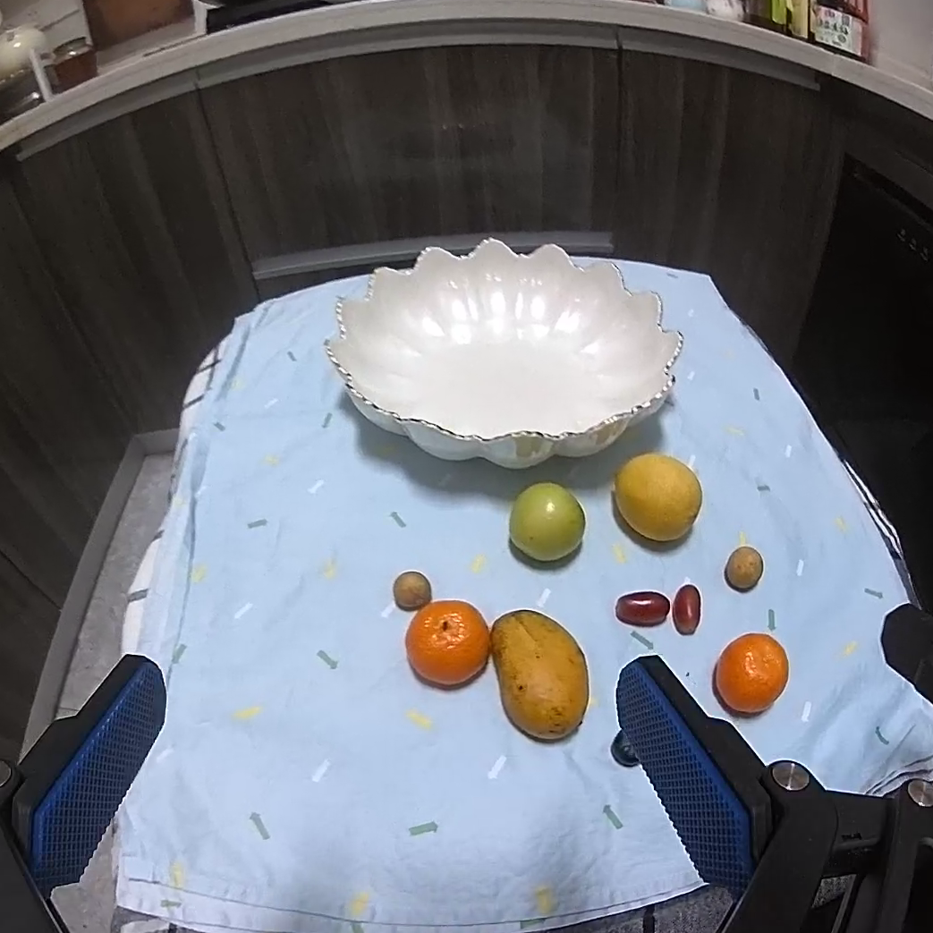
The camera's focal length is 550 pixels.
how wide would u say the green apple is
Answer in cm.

4.7 centimeters

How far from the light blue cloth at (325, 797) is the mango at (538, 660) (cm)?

13.6 centimeters

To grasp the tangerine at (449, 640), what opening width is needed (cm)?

4.6 centimeters

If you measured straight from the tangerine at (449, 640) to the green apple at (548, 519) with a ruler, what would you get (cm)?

9.7 centimeters

